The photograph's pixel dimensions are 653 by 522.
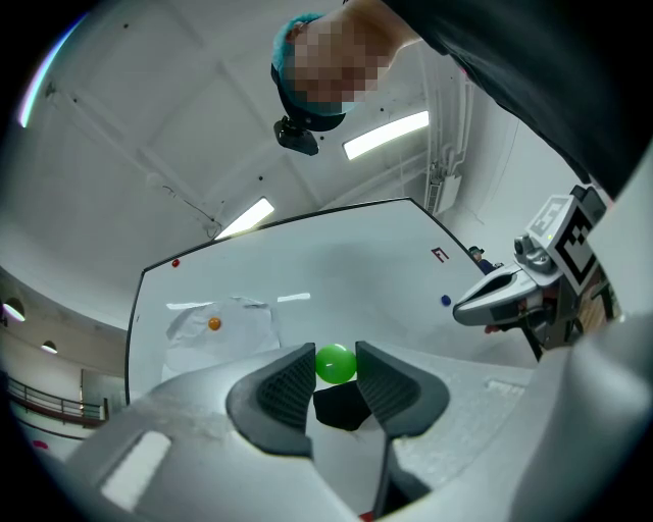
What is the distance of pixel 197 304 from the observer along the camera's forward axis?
32.9cm

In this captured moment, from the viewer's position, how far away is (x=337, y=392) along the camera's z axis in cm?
21.6

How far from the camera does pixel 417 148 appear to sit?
220.2 centimetres

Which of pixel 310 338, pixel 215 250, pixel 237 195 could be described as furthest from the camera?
pixel 237 195

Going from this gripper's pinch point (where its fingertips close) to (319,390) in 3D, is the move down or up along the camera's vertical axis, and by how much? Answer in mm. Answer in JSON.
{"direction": "down", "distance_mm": 172}

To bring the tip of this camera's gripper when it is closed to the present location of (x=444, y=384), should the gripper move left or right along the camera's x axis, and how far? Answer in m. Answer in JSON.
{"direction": "right", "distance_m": 0.032}

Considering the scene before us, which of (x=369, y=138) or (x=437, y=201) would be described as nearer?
(x=369, y=138)

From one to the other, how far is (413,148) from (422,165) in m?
0.376

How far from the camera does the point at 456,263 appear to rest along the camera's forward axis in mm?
429

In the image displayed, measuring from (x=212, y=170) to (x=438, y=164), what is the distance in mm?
3585

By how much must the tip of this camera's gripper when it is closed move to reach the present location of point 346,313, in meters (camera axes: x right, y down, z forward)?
(0.028, 0.060, 0.225)

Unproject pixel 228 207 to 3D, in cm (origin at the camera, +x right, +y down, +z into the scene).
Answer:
(-162.1, -89.0, 210.9)

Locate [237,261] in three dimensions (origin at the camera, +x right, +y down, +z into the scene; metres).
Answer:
(-0.276, -0.005, 0.418)

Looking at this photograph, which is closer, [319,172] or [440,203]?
[319,172]

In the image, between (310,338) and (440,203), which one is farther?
(440,203)

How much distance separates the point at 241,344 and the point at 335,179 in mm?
2654

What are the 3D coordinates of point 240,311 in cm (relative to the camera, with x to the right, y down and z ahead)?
(-21.1, 11.4, 32.4)

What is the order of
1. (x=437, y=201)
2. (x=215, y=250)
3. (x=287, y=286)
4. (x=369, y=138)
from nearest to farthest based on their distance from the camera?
(x=287, y=286)
(x=215, y=250)
(x=369, y=138)
(x=437, y=201)

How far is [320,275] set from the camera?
39.4 cm

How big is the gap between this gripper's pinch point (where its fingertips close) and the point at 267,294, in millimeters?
297

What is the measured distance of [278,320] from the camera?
0.321 m

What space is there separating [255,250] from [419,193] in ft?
11.658

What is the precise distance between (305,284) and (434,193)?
3337 mm

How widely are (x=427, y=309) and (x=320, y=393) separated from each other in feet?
0.996

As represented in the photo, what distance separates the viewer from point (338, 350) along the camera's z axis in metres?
0.099

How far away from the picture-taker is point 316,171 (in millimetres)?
2214

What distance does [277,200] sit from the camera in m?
2.385
